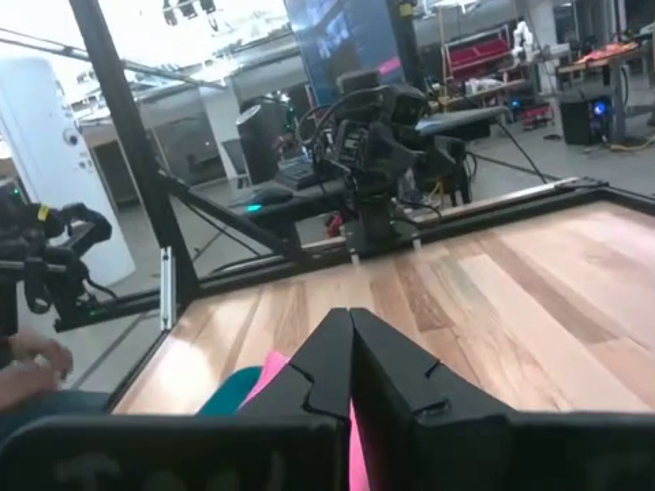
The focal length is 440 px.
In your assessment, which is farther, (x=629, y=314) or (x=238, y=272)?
(x=238, y=272)

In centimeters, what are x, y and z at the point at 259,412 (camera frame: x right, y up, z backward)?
(-0.9, -2.2, -5.8)

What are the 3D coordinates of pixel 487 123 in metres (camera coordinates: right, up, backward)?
(0.430, 0.329, -1.216)

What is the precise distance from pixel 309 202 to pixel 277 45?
3.950 m

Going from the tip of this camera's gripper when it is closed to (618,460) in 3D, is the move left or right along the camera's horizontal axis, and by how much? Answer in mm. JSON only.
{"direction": "right", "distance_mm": 19}

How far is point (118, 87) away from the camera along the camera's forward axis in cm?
68.6

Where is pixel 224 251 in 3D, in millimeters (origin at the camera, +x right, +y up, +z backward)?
(-214, -13, -907)

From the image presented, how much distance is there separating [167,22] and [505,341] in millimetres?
4878

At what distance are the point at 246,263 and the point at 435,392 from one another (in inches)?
31.73

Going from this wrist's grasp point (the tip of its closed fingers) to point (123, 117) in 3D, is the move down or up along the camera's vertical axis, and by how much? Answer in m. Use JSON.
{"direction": "up", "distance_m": 0.224}

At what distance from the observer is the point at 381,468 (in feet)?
0.253

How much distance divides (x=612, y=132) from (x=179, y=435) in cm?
528.6

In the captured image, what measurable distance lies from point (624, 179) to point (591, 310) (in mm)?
3525

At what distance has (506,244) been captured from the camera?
67.2cm

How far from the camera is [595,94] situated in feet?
14.638

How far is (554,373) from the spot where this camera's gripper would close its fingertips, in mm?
340

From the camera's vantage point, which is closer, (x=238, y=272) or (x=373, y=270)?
(x=373, y=270)

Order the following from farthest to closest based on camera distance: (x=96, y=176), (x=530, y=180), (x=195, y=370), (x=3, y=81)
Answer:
(x=530, y=180) > (x=96, y=176) > (x=3, y=81) > (x=195, y=370)

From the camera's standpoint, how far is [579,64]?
4460 mm

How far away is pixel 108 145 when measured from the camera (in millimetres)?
4137

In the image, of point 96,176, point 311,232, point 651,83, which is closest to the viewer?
point 311,232

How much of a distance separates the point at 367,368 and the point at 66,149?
12.648ft

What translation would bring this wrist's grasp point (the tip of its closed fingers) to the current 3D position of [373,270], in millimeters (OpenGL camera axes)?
(66, -21, -599)

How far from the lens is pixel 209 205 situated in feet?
2.500

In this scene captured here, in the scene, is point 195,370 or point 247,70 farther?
point 247,70

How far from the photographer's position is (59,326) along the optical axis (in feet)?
2.708

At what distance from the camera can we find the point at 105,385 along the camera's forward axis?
566mm
